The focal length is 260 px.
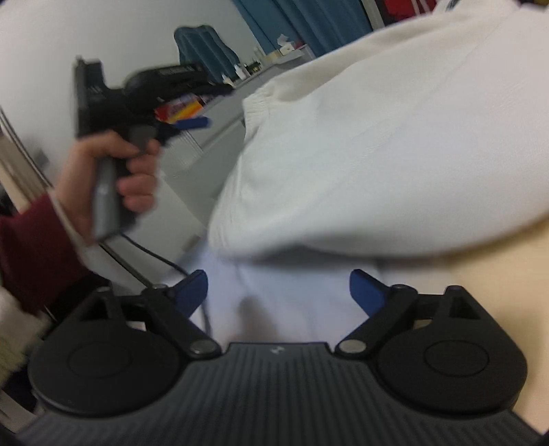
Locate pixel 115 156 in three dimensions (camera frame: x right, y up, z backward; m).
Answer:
(-0.159, 0.056, -0.205)

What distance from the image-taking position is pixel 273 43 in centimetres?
167.0

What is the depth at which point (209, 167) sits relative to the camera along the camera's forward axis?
3.788ft

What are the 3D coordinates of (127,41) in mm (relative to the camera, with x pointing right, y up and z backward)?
(-924, 1050, -1070)

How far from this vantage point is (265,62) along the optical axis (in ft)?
5.50

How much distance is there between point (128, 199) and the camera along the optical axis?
0.714 feet

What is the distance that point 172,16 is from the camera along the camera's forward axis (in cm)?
123.4

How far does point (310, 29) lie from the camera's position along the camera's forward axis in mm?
1449

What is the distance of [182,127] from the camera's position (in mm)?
277

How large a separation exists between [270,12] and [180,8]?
0.66 meters

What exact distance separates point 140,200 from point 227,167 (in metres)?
1.02

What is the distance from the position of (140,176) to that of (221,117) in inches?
41.65

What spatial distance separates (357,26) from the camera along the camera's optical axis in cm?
126.1

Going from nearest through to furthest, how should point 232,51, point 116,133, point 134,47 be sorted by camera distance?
point 116,133 → point 134,47 → point 232,51

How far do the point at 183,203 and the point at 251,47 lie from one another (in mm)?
1347

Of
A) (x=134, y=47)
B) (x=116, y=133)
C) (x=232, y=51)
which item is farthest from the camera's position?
(x=232, y=51)

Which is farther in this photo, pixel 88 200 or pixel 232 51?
pixel 232 51

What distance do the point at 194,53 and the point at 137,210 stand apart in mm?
1573

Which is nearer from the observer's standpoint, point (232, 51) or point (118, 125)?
point (118, 125)

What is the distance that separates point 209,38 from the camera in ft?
4.61

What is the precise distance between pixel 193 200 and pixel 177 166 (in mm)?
208

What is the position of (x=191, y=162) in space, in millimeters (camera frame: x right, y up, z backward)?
(-402, 239, -1093)

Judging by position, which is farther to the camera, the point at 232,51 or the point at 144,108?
the point at 232,51
